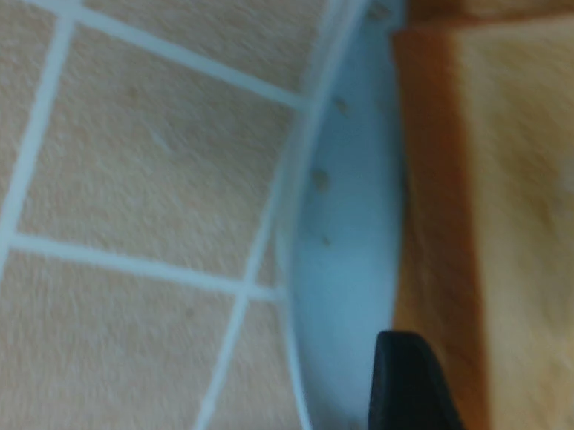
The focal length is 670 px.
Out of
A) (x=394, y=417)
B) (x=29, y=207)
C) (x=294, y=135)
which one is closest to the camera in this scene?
(x=394, y=417)

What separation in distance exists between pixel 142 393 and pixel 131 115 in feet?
0.179

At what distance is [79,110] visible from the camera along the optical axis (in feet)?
0.383

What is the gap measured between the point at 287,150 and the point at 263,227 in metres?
0.017

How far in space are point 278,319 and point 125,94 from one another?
0.190 ft

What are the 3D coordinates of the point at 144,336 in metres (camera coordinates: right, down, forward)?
(-0.028, 0.024, 0.130)

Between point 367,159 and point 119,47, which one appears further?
point 367,159

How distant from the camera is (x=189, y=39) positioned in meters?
0.125

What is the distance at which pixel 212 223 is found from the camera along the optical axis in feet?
0.437

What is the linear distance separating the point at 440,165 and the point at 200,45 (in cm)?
5.5

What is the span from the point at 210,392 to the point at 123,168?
5.1 centimetres

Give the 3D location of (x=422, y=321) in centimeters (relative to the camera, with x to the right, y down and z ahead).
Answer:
(3.1, 2.5, 15.6)

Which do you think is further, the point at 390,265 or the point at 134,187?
the point at 390,265

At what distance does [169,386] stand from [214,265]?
26mm

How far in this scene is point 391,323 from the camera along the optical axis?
154 mm

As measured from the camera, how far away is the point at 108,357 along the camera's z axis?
0.417ft

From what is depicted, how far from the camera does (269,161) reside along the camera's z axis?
138mm

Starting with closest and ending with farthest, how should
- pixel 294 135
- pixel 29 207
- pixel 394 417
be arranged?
pixel 394 417, pixel 29 207, pixel 294 135

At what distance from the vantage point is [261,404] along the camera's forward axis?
147mm

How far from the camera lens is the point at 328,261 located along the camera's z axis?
143 millimetres

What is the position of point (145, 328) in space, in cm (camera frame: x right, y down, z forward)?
(-2.8, 2.2, 13.0)

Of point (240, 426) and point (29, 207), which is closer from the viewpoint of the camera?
point (29, 207)

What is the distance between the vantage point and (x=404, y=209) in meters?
0.150
